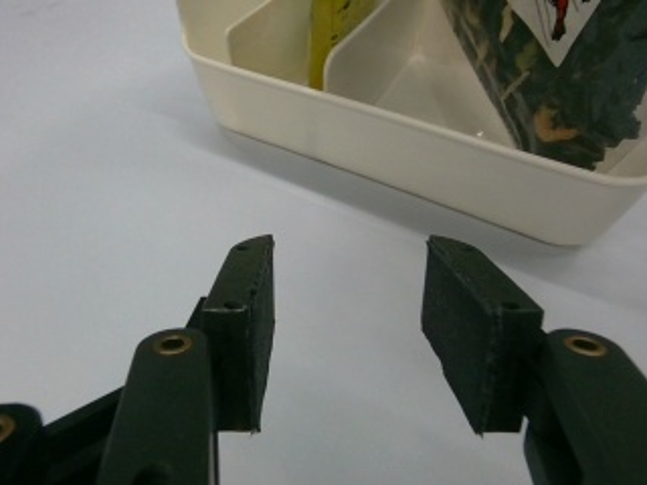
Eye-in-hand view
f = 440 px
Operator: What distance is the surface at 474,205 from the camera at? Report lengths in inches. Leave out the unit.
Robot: 7.7
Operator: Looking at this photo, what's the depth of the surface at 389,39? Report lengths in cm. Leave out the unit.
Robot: 24.4
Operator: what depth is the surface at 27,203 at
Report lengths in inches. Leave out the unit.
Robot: 8.8
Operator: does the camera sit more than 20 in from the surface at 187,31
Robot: No.
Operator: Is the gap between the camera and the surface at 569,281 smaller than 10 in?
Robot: Yes.
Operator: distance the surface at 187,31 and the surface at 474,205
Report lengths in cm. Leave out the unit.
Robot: 16.6
